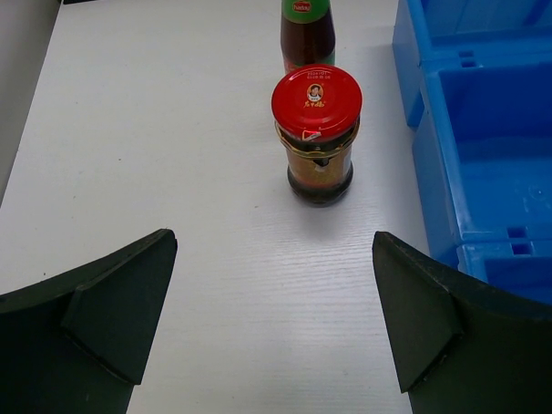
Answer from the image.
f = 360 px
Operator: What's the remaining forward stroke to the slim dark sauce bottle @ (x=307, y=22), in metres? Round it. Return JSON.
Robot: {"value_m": 0.22}
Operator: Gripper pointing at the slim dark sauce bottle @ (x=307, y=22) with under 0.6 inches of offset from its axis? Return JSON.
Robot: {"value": false}
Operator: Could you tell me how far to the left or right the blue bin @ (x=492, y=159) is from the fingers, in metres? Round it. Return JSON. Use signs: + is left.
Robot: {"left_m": -0.22}
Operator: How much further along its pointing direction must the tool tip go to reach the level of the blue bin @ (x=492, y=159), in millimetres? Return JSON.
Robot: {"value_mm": 183}
